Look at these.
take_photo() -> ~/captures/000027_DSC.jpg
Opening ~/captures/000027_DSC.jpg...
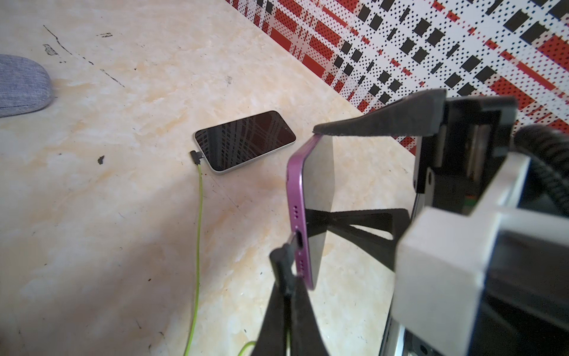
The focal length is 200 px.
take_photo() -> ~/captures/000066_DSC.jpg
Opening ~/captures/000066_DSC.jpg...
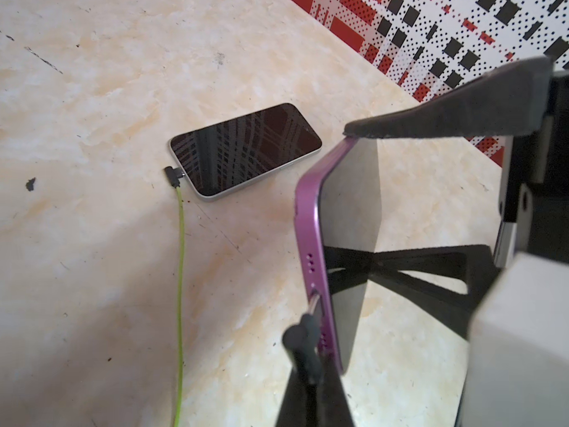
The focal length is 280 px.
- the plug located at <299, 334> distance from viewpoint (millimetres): 69
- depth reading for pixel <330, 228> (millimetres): 90
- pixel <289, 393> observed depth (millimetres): 77
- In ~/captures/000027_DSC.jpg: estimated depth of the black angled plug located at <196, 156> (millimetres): 265
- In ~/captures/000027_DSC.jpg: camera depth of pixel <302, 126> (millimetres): 372
